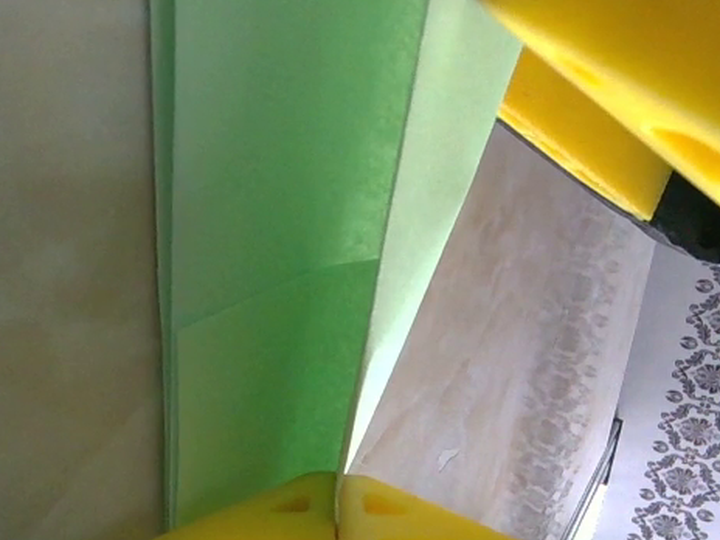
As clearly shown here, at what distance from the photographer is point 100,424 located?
0.069 meters

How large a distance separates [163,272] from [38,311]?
0.016 m

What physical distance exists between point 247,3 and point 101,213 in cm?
2.7

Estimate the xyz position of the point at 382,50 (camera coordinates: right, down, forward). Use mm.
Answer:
(2, -24, 69)

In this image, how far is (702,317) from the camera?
0.598 m

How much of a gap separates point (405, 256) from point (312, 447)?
3.3 cm

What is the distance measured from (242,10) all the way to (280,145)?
0.050 feet

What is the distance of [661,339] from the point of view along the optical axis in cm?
62.1

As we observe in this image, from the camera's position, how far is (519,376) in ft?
0.761

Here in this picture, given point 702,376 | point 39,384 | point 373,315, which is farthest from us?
point 702,376

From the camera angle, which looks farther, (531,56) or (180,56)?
(531,56)

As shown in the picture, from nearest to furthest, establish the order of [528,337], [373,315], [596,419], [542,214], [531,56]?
1. [373,315]
2. [531,56]
3. [542,214]
4. [528,337]
5. [596,419]

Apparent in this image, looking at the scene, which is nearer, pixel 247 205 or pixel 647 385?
pixel 247 205

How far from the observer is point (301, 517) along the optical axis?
0.244 feet

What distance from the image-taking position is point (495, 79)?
0.080m

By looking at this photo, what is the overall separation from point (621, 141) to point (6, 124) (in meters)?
0.103

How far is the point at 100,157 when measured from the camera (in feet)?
0.203

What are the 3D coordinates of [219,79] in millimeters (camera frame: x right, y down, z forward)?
(-15, -21, 66)

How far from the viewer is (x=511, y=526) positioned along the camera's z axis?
0.953 ft

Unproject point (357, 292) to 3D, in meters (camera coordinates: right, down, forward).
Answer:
(0.000, 0.003, 0.086)

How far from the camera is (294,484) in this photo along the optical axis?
84 mm

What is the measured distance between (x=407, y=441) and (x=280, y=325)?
0.081 m

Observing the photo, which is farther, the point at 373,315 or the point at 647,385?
the point at 647,385
